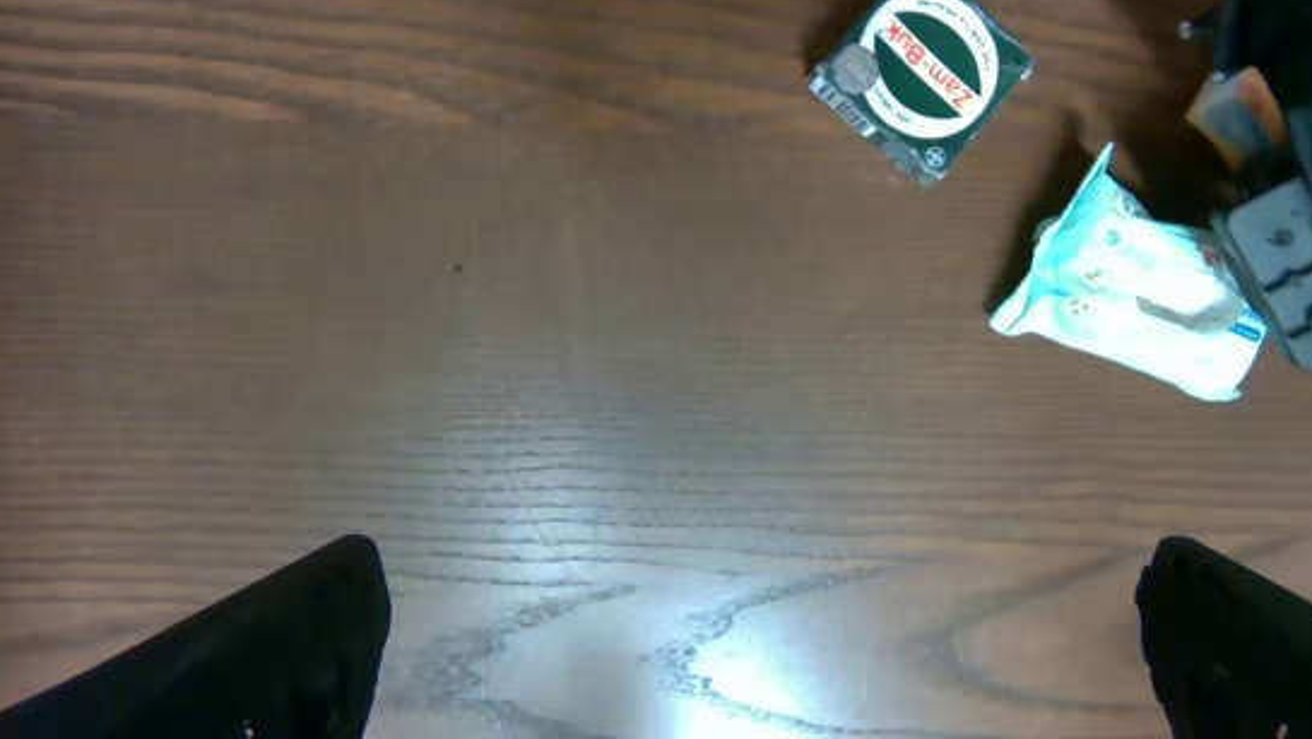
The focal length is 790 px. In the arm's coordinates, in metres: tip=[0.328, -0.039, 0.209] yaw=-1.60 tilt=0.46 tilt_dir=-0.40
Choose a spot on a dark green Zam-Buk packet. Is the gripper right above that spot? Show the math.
Dark green Zam-Buk packet: at (925, 68)
Going straight down, the gripper lands at: (656, 377)
Gap right in the image ≈ 0.100 m
Gap up in the image ≈ 0.120 m
Image right, in the arm's axes = (cos(yaw), sin(yaw)) = (cos(-1.60), sin(-1.60)) = (-0.029, -1.000)
Image up, in the arm's axes = (-sin(yaw), cos(yaw)) = (1.000, -0.029)
Move = gap right × image right + gap up × image up = 0.100 × (-0.029, -1.000) + 0.120 × (1.000, -0.029) = (0.117, -0.103) m
Goal = tip + move = (0.328, -0.039) + (0.117, -0.103) = (0.445, -0.142) m
Length of the move = √(0.117² + (-0.103)²) = 0.156 m
Lined up (within 0.02 m)? 0.156 ≥ 0.02, so no
